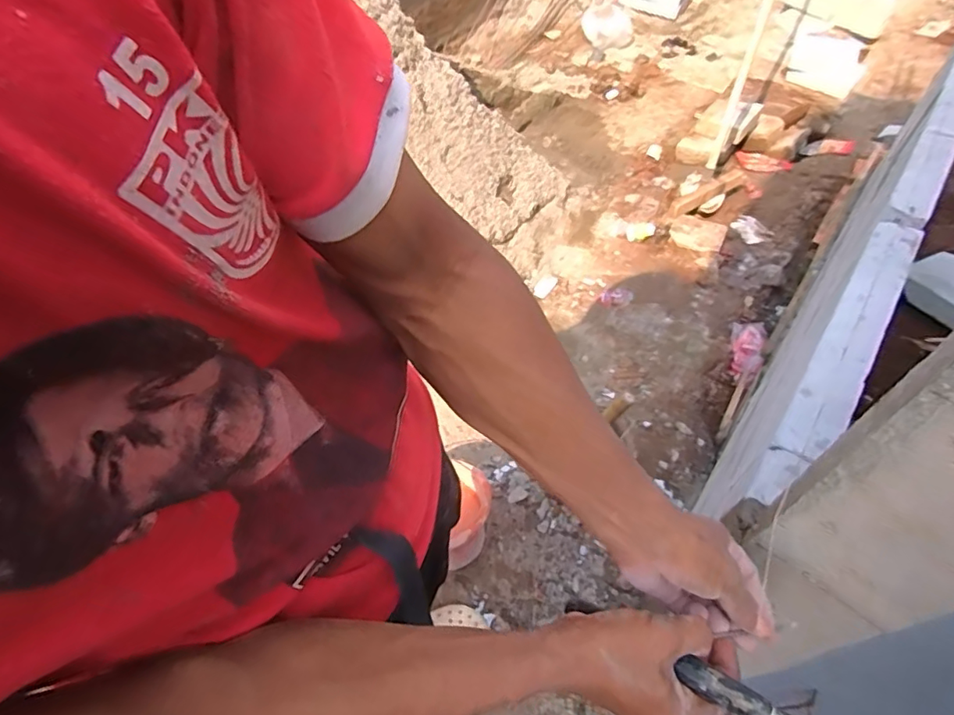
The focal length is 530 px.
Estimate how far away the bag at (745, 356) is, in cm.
166.0
